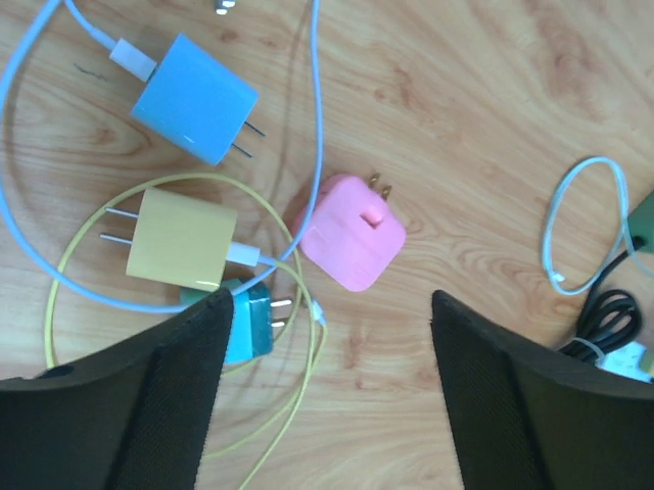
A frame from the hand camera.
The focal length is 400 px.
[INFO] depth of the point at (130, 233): 198 millimeters
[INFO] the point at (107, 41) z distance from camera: 164 millimeters
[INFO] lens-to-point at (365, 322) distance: 285 millimeters
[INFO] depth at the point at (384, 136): 257 millimeters
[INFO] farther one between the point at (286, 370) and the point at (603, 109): the point at (603, 109)
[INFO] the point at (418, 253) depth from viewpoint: 294 millimeters
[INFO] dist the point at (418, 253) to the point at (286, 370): 125 millimeters
